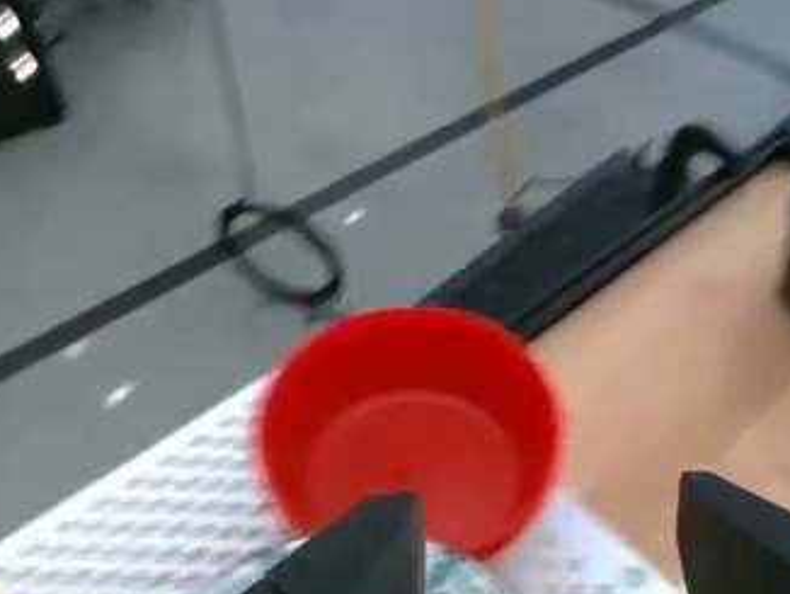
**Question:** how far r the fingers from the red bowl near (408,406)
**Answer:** 25.6 centimetres.

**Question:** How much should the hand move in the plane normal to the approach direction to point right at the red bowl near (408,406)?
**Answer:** 4.0 centimetres left; 8.6 centimetres down.

